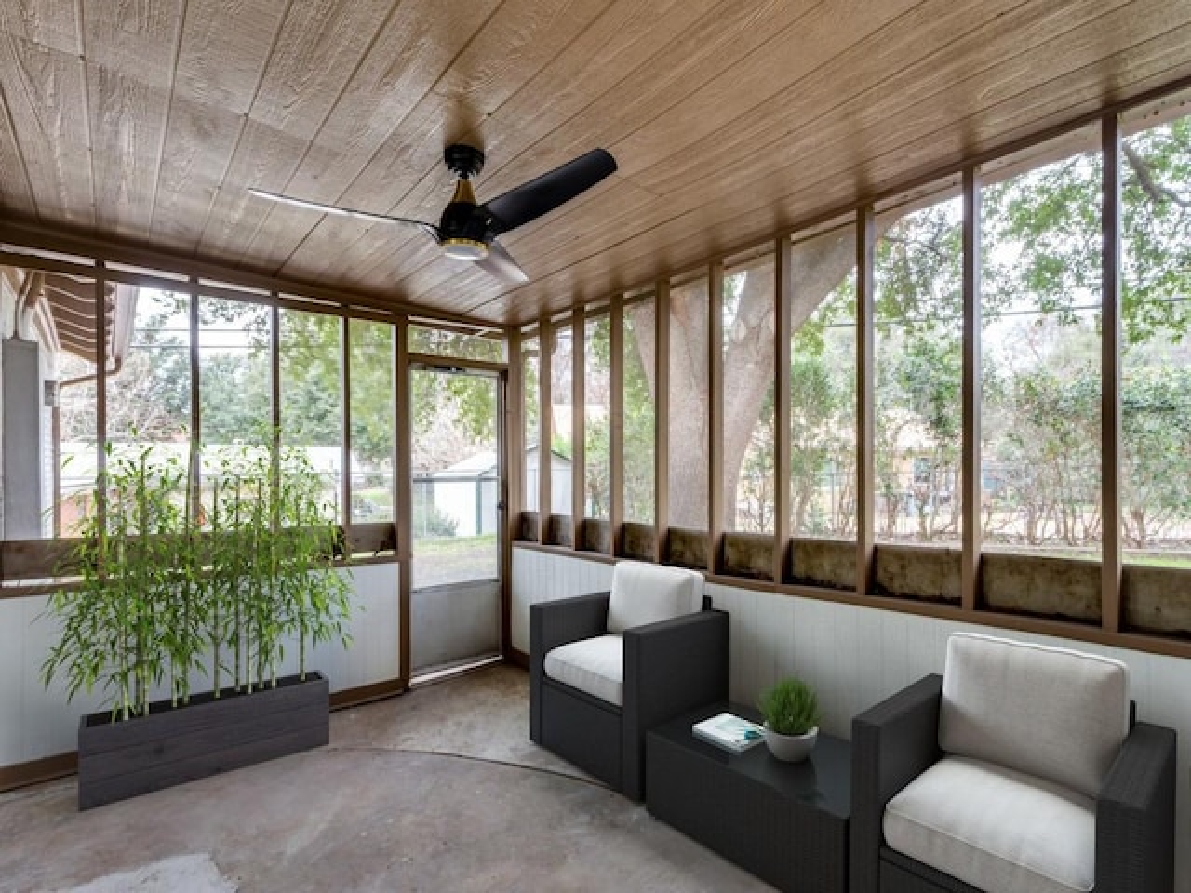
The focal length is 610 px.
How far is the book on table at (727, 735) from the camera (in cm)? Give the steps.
Endpoints: (700, 721), (759, 744)
Actual size ~ 26.3 cm
Size in pixels = sqrt((759 - 700)**2 + (744 - 721)**2) = 63 px
Depth = focal length * actual size / size in pixels = 610 * 26.3 / 63 = 254.7 cm
